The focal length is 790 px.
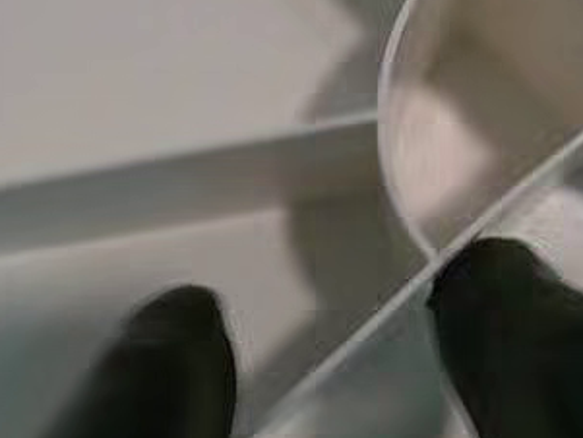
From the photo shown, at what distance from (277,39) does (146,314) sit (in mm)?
60

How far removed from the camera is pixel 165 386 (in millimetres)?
75

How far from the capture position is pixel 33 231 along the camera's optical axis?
0.13m

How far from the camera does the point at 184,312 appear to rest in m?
0.09

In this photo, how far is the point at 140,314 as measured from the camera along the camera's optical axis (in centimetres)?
9.0

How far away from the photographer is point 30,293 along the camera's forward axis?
0.12m

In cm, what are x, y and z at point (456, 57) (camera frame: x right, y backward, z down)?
(2.7, -12.9, -2.6)

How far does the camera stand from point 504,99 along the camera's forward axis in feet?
0.41

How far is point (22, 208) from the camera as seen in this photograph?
0.13 m

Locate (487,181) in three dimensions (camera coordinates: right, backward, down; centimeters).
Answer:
(3.0, -12.0, -0.6)

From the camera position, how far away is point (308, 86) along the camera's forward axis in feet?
0.41

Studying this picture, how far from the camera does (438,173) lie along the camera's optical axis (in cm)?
12.3

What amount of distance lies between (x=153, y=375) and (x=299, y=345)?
0.05 m

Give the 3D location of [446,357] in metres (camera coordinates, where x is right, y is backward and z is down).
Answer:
(0.018, -0.091, 0.016)
